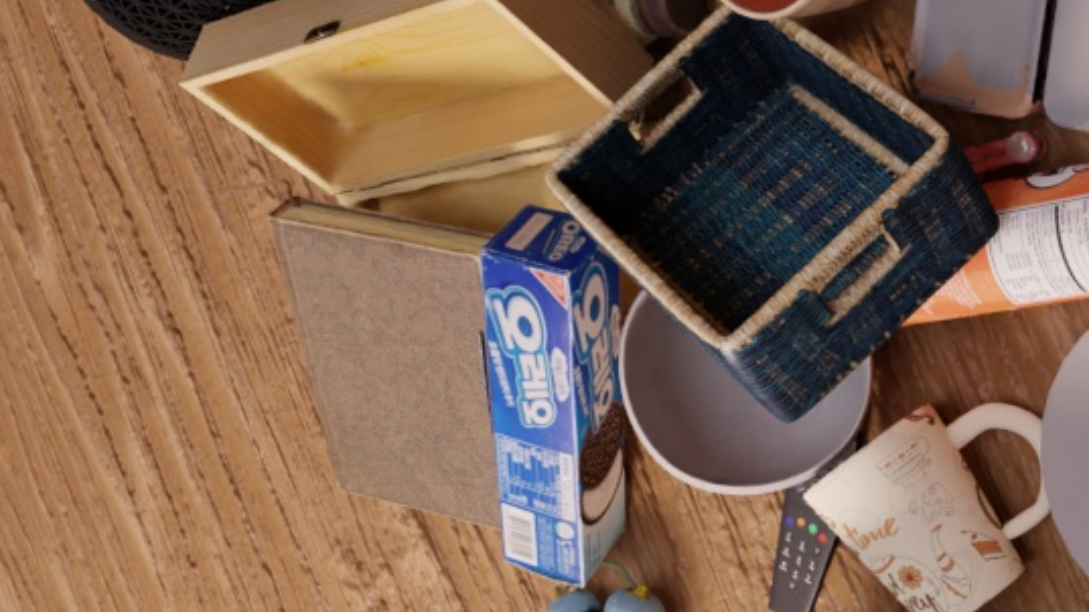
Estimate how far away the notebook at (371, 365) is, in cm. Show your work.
Endpoints: (379, 215), (395, 504)
True span ≈ 17.3 cm
Span in pixels = √((395 − 379)² + (504 − 215)²) = 289 px
Focal length ≈ 1860 px
Depth = focal length × true span / span in pixels = 1860 × 17.3 / 289 = 111.3 cm
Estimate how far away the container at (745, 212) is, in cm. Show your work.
Endpoints: (644, 75), (899, 330)
True span ≈ 17.3 cm
Span in pixels = √((899 − 644)² + (330 − 75)²) = 361 px
Depth = focal length × true span / span in pixels = 1860 × 17.3 / 361 = 89.1 cm
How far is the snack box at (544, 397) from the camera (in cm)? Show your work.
Endpoints: (546, 209), (568, 585)
True span ≈ 21.1 cm
Span in pixels = √((568 − 546)² + (585 − 209)²) = 377 px
Depth = focal length × true span / span in pixels = 1860 × 21.1 / 377 = 104.1 cm
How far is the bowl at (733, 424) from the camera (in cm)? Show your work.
Endpoints: (619, 343), (865, 419)
True span ≈ 13.6 cm
Span in pixels = √((865 − 619)² + (419 − 343)²) = 257 px
Depth = focal length × true span / span in pixels = 1860 × 13.6 / 257 = 98.4 cm
